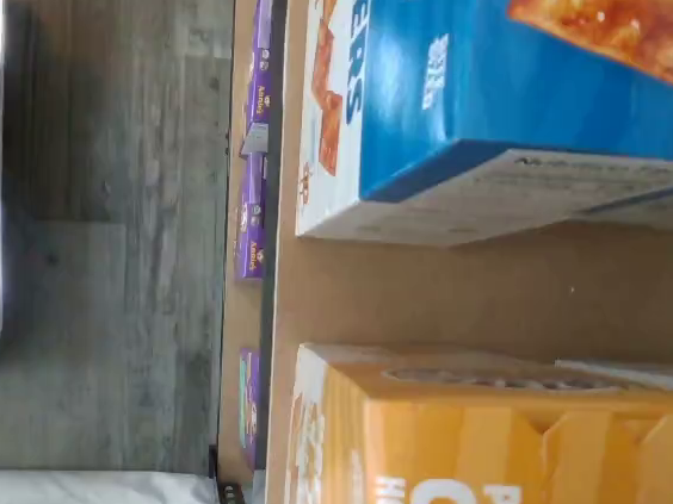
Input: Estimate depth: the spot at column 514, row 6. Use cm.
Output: 12.5 centimeters
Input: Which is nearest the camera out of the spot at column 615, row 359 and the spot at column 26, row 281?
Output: the spot at column 615, row 359
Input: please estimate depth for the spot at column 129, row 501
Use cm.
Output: 92.4 centimeters
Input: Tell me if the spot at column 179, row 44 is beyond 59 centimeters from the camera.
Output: yes
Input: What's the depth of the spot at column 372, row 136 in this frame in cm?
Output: 19.0 centimeters
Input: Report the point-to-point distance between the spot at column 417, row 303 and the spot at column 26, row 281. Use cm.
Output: 79.9 centimeters
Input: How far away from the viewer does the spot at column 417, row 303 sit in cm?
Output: 34.0 centimeters
